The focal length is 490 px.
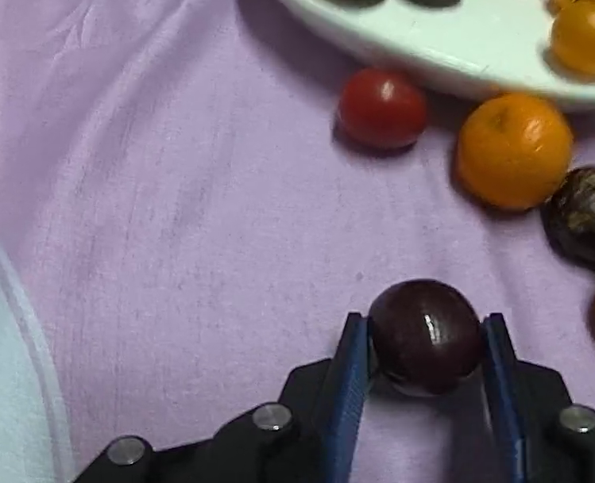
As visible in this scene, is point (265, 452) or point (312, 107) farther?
point (312, 107)

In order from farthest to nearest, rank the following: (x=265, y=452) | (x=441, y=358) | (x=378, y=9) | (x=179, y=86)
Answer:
1. (x=378, y=9)
2. (x=179, y=86)
3. (x=441, y=358)
4. (x=265, y=452)

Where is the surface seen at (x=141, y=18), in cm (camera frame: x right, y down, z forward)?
(-8.3, -10.6, 21.7)

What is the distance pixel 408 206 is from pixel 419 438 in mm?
78

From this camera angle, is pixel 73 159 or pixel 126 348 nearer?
pixel 126 348

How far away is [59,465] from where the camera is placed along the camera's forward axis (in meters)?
0.115

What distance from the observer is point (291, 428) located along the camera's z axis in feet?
0.262

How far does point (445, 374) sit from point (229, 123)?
12.2 centimetres

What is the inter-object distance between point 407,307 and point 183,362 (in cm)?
6.6

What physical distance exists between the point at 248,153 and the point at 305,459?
4.77 inches

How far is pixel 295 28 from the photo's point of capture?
0.216 metres

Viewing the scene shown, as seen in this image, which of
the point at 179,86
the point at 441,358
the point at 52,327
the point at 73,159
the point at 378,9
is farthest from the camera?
the point at 378,9

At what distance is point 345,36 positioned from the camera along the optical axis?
16.8cm

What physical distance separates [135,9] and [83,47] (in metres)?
0.035

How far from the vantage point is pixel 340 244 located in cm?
15.6

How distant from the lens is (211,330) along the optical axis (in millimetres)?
140

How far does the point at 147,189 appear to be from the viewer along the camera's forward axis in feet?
0.532

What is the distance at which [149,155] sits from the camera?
6.66 inches

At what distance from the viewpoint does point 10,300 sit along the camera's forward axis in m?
0.137

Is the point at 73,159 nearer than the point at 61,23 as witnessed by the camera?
Yes

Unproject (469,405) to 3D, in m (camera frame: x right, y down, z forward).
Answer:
(0.046, 0.047, 0.126)

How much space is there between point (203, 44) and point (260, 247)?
0.104 metres

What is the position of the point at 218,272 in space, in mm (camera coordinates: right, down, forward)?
(-24, 10, 150)
